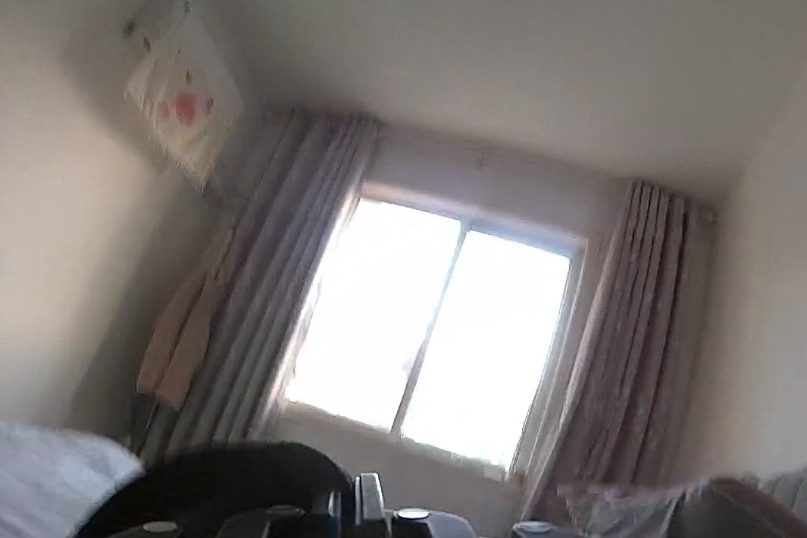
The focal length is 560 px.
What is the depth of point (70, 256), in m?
2.27
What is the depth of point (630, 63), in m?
1.99
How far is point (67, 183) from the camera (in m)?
2.13
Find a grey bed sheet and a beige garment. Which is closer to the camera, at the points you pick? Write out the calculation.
Grey bed sheet: pixel (18, 483), depth ~ 96.6 cm
Beige garment: pixel (178, 343), depth ~ 275.4 cm
Depths: 96.6 < 275.4
Closer: grey bed sheet
